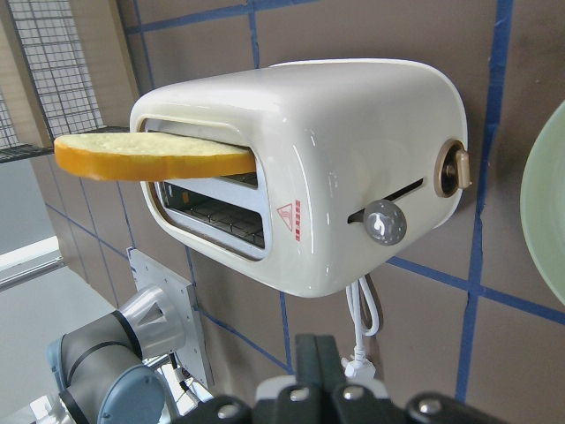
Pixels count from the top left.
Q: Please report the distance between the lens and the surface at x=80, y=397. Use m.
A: Around 0.612 m.
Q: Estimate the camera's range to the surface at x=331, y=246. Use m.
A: Around 0.213 m.
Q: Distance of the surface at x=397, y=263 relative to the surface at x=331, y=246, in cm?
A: Around 19.9 cm.
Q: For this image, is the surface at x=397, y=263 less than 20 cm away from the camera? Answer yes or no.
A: No.
